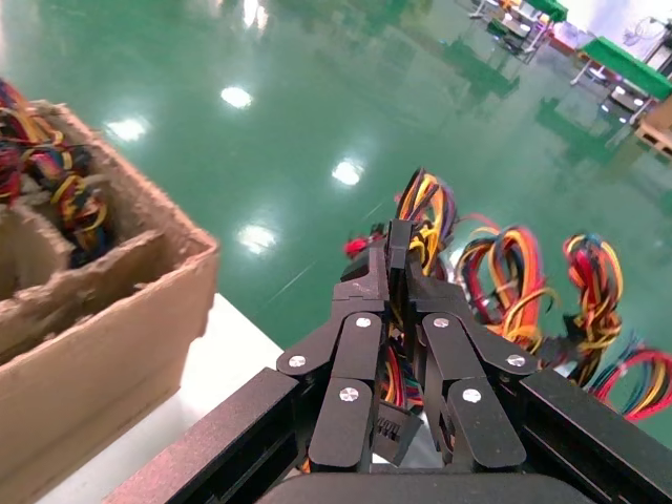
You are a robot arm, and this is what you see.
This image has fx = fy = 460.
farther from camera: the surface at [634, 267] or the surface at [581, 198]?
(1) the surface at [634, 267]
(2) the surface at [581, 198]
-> 2
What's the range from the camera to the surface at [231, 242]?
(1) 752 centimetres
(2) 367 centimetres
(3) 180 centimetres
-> 3
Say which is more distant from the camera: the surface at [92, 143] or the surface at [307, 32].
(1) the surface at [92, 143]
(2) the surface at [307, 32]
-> 2
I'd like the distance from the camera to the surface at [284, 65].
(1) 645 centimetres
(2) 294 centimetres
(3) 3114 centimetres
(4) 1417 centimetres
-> 2
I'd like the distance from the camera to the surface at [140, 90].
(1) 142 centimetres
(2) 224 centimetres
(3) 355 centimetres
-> 2
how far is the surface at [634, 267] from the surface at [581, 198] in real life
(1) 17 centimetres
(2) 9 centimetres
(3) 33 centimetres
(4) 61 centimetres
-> 4
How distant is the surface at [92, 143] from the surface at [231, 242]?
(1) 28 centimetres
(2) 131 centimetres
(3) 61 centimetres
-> 2
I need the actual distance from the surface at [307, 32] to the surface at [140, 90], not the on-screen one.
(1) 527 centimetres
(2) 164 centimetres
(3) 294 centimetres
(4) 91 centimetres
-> 2
